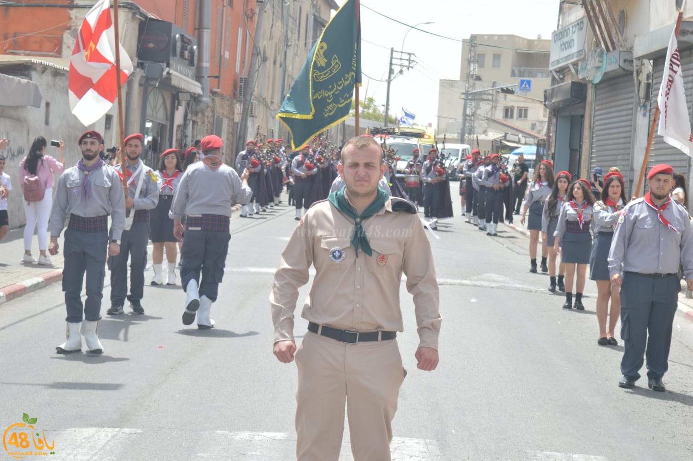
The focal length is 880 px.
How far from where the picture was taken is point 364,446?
163 inches

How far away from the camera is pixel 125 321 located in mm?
9555

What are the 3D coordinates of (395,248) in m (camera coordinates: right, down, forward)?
(0.24, 0.09, 4.23)

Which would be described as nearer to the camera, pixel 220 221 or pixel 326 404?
pixel 326 404

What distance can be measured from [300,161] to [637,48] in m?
8.97

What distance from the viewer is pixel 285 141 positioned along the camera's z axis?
180 feet

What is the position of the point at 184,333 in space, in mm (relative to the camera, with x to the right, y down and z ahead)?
(-1651, 1053, 8961)

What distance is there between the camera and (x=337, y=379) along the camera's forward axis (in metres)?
4.14

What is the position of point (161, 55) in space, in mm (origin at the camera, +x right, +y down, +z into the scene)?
(-5556, -5252, 26266)

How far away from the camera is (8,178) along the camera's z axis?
12.6m

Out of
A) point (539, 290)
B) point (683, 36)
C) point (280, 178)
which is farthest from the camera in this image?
point (280, 178)

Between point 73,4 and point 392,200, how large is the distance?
22.2m

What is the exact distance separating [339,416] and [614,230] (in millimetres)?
6120

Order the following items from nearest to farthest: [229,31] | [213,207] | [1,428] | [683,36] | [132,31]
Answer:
[1,428]
[213,207]
[683,36]
[132,31]
[229,31]

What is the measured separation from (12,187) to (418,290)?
46.2ft

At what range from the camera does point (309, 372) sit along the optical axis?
4164mm

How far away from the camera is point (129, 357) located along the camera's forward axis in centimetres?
777

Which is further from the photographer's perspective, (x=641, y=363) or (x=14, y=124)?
(x=14, y=124)

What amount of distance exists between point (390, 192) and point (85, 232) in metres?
3.44

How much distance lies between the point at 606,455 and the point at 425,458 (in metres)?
1.22

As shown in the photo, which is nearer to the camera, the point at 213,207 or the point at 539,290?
the point at 213,207

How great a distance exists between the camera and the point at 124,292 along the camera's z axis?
993 centimetres

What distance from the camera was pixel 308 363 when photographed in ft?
13.7
